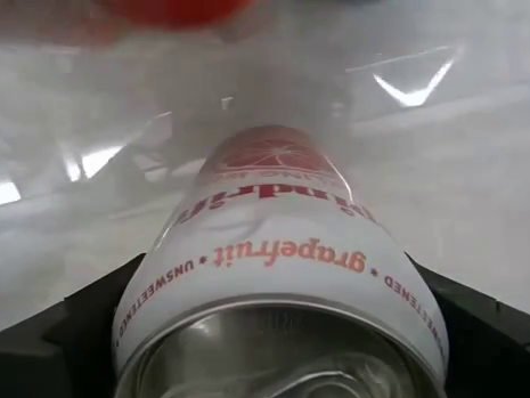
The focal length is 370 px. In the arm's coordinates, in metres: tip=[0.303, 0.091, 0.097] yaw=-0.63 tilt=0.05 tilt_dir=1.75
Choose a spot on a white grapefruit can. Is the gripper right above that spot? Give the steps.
White grapefruit can: pixel (272, 241)
Where the gripper would land: (272, 272)
Gap right in the picture ~ -0.002 m
Gap up in the picture ~ 0.025 m
Picture right, in the arm's axes = (cos(yaw), sin(yaw)) = (cos(-0.63), sin(-0.63)) = (0.808, -0.589)
Picture up, in the arm's axes = (-sin(yaw), cos(yaw)) = (0.589, 0.808)
Move = gap right * picture right + gap up * picture up = -0.002 * (0.808, -0.589) + 0.025 * (0.589, 0.808) = (0.013, 0.021) m
Goal = tip + move = (0.303, 0.091) + (0.013, 0.021) = (0.316, 0.112) m
Distance to move = sqrt(0.013**2 + 0.021**2) = 0.025 m
Lined up (within 0.02 m)? 0.025 >= 0.02, so no
